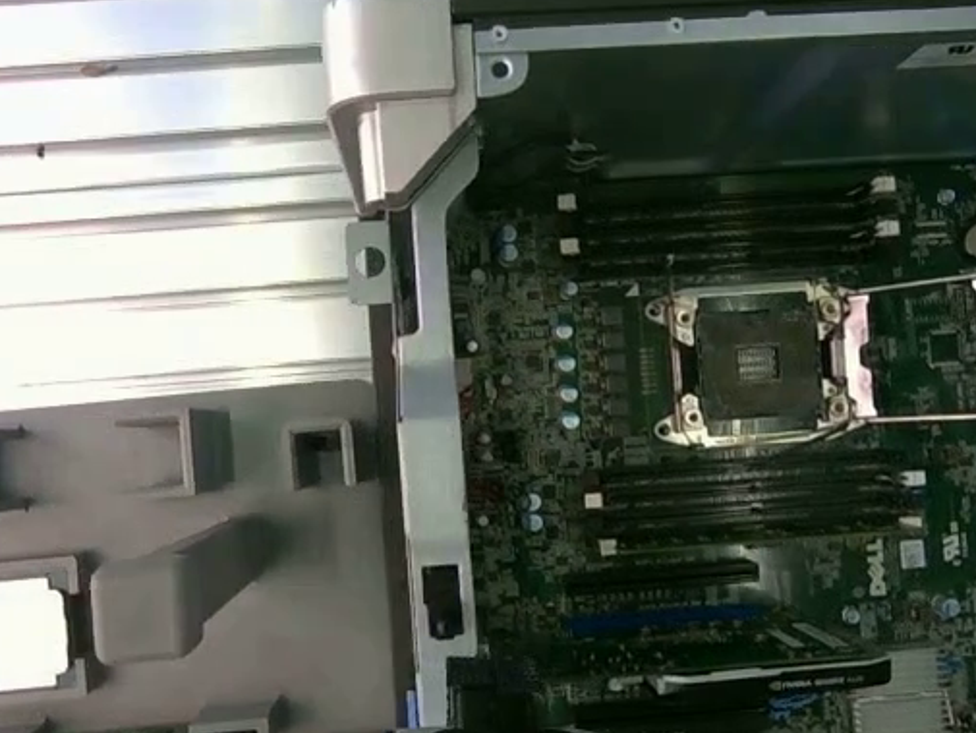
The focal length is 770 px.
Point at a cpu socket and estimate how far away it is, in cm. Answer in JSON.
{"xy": [758, 374], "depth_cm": 35.9}
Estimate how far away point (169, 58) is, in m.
0.38
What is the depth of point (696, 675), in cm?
28.6
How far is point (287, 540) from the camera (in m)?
0.36
